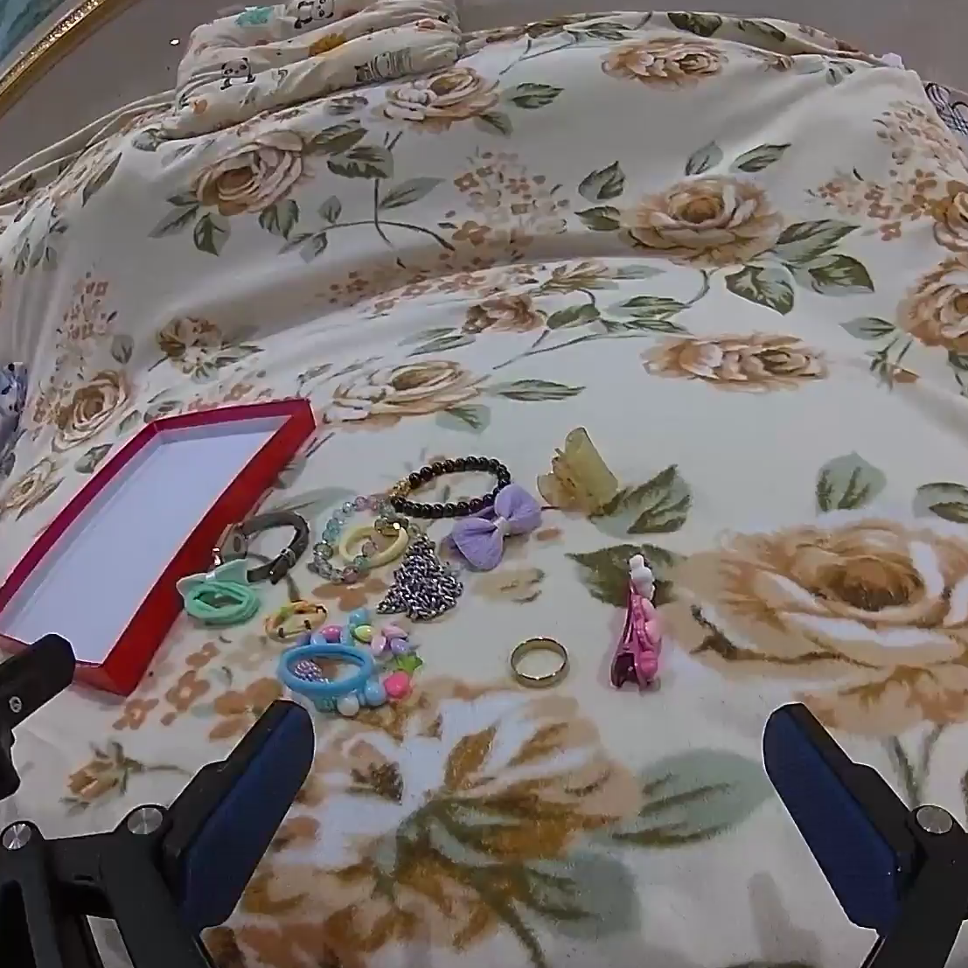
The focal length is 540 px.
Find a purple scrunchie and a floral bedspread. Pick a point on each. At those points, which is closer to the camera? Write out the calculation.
Purple scrunchie: at (478, 535), depth: about 26.7 cm
Floral bedspread: at (711, 243), depth: about 53.0 cm
Comparison: 26.7 < 53.0
Closer to the camera: purple scrunchie
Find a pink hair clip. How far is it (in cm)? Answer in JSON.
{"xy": [638, 650], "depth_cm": 19.8}
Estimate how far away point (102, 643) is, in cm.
26.4
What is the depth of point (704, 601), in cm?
22.3
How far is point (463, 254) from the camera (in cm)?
57.2
